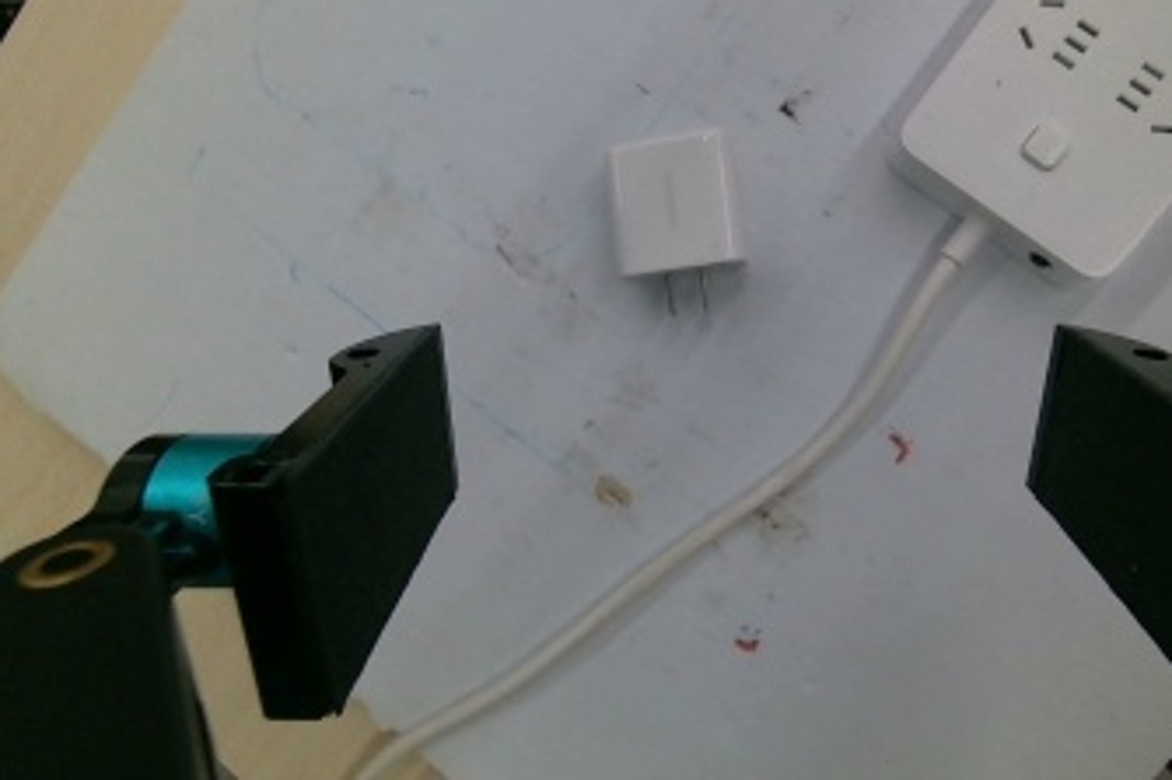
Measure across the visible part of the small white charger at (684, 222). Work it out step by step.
Physical size ≈ 4.2 cm
Edges: (618, 232), (733, 215)
Size in pixels = √((733 − 618)² + (232 − 215)²) = 116 px
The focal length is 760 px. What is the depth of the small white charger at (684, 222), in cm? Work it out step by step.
Distance from the camera = focal length × physical size / size in pixels = 760 × 4.2 / 116 = 27.5 cm
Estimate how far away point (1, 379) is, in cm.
34.7
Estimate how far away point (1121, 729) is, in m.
0.28
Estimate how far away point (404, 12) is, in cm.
31.7
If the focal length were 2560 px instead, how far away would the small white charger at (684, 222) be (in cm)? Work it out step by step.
Distance from the camera = focal length × physical size / size in pixels = 2560 × 4.2 / 116 = 92.7 cm
